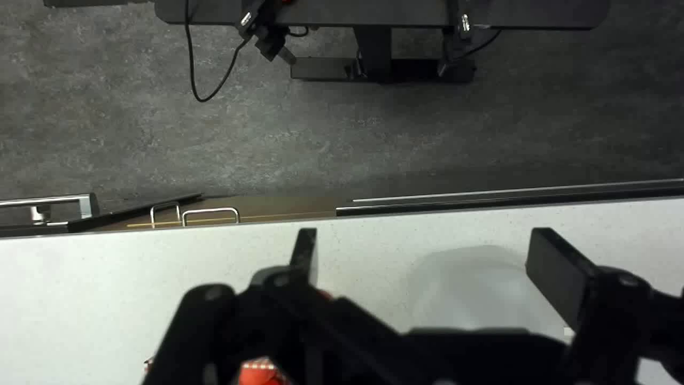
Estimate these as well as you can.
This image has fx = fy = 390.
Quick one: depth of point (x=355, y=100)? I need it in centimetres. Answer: 143.7 cm.
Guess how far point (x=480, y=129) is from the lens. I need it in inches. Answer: 54.5 in from the camera.
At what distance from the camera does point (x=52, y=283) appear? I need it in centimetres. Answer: It's 64.0 cm away.
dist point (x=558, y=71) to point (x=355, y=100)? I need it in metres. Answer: Estimated: 0.701 m.
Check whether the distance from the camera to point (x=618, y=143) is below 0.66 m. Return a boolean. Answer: False
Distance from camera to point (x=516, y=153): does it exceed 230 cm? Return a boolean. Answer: False
